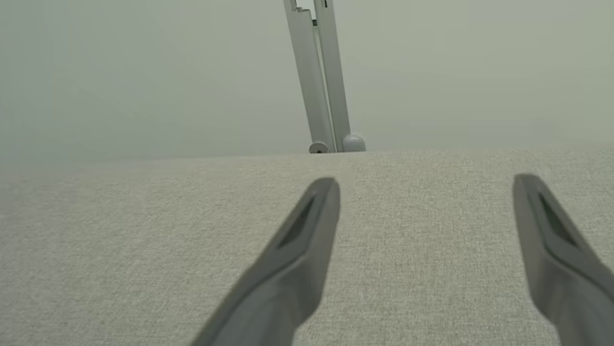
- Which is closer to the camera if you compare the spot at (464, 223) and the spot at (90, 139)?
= spot at (464, 223)
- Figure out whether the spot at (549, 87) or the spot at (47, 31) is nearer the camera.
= spot at (549, 87)
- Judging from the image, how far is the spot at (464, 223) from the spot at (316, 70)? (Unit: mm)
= 488
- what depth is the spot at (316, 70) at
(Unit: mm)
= 749
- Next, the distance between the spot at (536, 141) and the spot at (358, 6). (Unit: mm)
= 387
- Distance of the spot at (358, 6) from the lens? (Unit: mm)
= 685
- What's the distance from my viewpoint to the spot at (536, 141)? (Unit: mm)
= 716
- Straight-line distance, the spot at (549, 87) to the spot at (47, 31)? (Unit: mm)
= 850
